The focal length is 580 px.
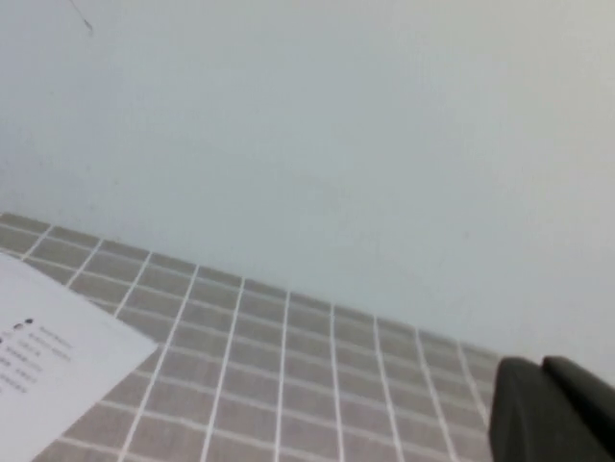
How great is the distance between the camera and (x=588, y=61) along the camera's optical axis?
0.51 metres

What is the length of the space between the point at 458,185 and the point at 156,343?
310 millimetres

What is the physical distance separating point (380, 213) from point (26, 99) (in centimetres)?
34.2

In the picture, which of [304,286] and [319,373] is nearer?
[319,373]

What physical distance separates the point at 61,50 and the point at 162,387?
0.31m

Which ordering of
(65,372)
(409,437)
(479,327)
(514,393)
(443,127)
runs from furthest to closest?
(479,327) > (443,127) > (409,437) > (65,372) > (514,393)

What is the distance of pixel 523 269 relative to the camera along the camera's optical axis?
0.59 m

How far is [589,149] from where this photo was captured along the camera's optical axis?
1.774ft

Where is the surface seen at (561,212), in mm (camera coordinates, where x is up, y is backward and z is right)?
(30, -567, 247)

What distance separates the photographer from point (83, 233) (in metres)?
0.57

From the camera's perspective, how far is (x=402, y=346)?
1.914 ft

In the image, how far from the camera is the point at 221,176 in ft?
1.82

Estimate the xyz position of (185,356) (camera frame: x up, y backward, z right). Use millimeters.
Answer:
(-88, -456, -93)

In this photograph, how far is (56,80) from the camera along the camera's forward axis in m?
0.53

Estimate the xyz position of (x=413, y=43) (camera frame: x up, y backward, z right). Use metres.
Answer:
(0.171, -0.501, 0.092)

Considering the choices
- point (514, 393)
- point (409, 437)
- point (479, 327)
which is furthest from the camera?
point (479, 327)

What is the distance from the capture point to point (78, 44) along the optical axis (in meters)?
0.51

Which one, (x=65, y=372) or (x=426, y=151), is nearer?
(x=65, y=372)

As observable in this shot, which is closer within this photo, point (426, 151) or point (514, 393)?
point (514, 393)

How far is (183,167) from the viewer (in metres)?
0.55

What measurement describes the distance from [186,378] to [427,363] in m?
0.25

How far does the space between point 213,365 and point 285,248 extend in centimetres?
16.5

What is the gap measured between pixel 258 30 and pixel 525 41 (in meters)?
0.23
